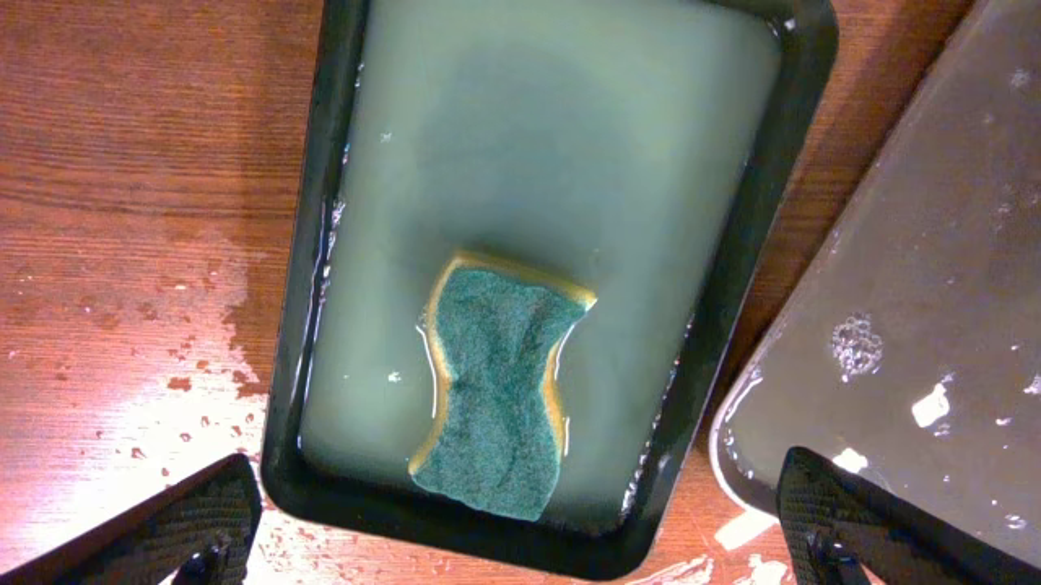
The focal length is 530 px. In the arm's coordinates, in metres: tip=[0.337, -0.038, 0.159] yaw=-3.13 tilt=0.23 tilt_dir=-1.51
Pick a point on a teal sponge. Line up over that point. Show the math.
Teal sponge: at (505, 309)
Going straight down, the gripper lands at: (524, 297)
Error right in the image ≈ -0.008 m
Error up in the image ≈ -0.006 m
Image right, in the arm's axes = (cos(yaw), sin(yaw)) = (cos(-3.13), sin(-3.13)) = (-1.000, -0.012)
Image up, in the arm's axes = (-sin(yaw), cos(yaw)) = (0.012, -1.000)
Move = error right × image right + error up × image up = -0.008 × (-1.000, -0.012) + (-0.006) × (0.012, -1.000) = (0.008, 0.006) m
Target = tip + move = (0.337, -0.038) + (0.008, 0.006) = (0.345, -0.032) m
Length of the move = √(0.008² + 0.006²) = 0.010 m
Lined up before the move (within 0.02 m)? 0.010 < 0.02, so yes
